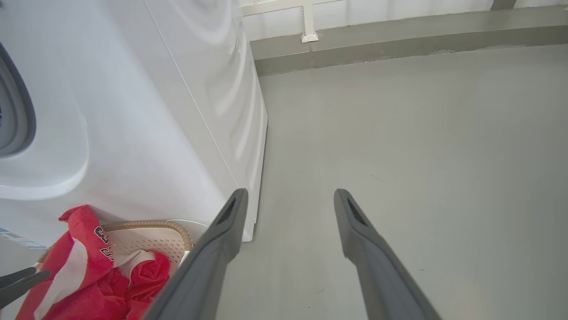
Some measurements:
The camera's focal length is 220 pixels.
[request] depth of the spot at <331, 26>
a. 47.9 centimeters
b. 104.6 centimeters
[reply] b
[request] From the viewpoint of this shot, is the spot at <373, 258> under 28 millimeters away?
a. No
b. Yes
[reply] a
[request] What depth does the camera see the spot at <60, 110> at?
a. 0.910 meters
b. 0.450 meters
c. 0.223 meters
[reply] c
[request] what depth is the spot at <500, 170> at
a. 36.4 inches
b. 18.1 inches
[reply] b
